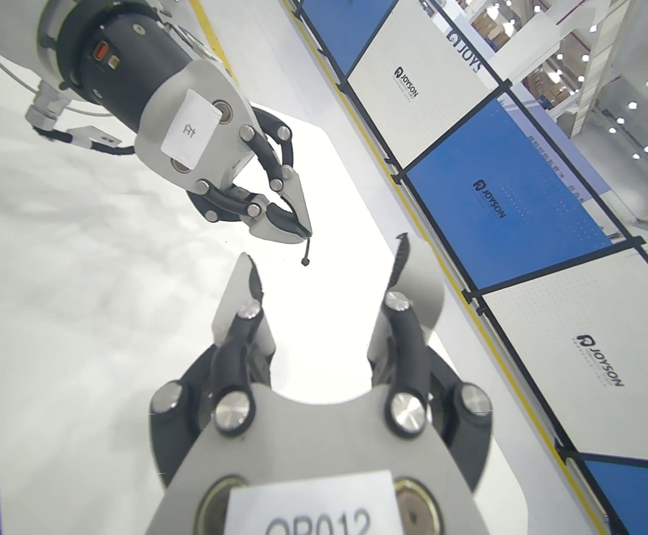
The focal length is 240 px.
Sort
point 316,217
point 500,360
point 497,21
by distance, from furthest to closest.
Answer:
point 497,21, point 500,360, point 316,217

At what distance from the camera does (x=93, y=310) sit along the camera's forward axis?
20.4cm

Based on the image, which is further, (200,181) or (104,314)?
(104,314)

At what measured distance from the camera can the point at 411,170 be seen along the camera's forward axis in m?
2.277

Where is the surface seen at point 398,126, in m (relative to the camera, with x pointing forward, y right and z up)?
(2.248, 0.704, 1.270)

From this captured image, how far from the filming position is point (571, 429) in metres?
1.729

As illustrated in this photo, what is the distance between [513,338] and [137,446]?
2.496 metres

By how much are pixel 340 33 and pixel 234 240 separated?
3187 millimetres

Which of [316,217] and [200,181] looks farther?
[316,217]

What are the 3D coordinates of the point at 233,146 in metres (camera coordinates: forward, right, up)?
(0.159, -0.065, 0.077)

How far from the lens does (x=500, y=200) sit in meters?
1.832

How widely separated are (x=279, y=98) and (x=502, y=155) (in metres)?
1.787

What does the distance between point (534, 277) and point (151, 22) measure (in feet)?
7.771

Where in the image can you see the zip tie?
(306,260)

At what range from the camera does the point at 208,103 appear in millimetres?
145

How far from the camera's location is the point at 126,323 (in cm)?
21.4

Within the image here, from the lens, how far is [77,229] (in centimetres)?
22.2

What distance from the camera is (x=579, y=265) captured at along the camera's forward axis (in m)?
1.567
